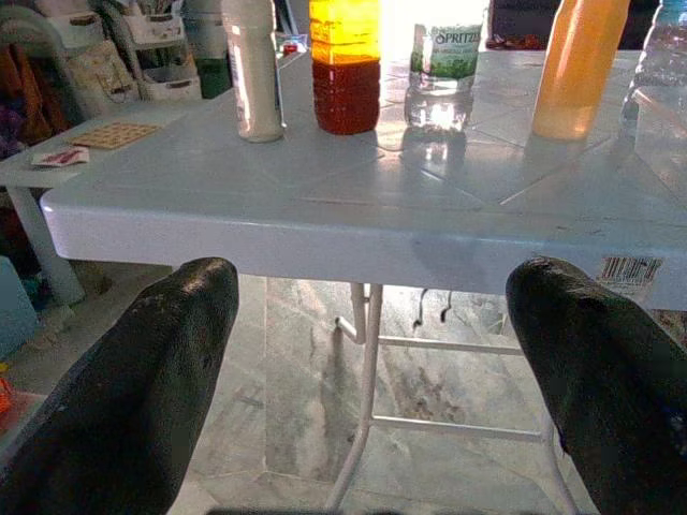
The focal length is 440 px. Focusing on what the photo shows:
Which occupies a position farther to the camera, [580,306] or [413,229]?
[413,229]

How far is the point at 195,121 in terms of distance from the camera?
0.46 meters

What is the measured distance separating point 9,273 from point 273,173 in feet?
3.21

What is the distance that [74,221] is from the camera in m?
0.29

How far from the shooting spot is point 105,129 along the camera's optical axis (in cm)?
119.7

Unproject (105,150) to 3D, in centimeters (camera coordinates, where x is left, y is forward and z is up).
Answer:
(59.2, 105.4, 26.9)

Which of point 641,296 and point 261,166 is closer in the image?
point 641,296

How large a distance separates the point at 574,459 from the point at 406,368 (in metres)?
0.96

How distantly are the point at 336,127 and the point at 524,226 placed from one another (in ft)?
0.69

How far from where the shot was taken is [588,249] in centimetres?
24.1

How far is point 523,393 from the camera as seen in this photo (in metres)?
0.94

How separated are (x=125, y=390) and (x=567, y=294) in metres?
0.07

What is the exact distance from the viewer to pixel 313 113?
46.9 centimetres

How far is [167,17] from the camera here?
1433 mm

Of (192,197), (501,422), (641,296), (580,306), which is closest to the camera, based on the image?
(580,306)

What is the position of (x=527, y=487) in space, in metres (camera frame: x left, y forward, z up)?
(-0.347, 0.801, -0.433)

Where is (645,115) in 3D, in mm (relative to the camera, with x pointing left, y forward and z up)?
(-275, 385, 131)

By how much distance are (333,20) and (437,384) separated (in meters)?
0.81

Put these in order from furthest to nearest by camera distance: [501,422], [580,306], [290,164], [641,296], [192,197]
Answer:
[501,422] > [290,164] > [192,197] > [641,296] > [580,306]

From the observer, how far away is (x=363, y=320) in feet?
2.65

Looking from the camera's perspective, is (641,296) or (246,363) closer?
(641,296)

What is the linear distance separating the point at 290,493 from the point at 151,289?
0.84 meters

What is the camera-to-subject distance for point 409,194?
0.972 ft
